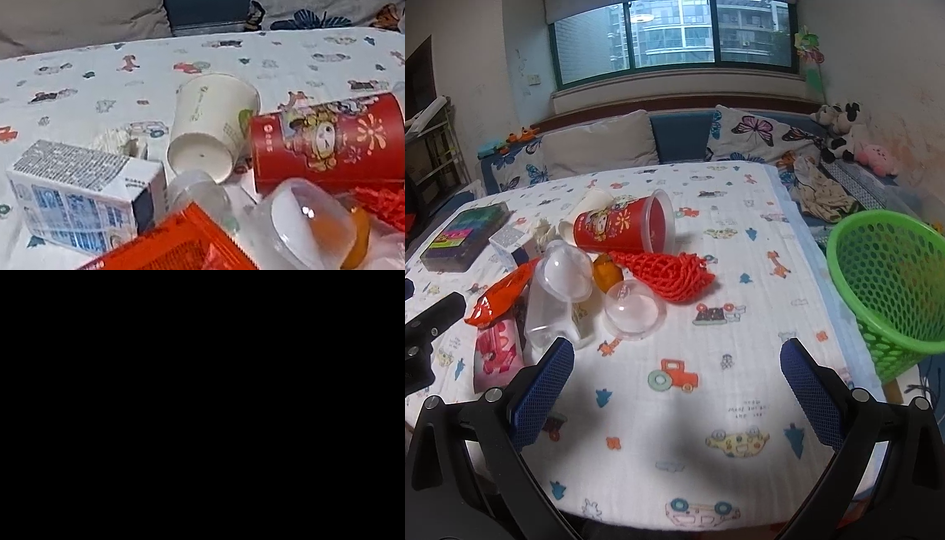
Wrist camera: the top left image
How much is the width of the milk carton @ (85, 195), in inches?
2.9
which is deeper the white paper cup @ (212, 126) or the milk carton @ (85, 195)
white paper cup
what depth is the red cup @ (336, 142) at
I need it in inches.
10.9
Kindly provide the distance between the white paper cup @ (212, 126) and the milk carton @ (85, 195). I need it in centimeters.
11.6
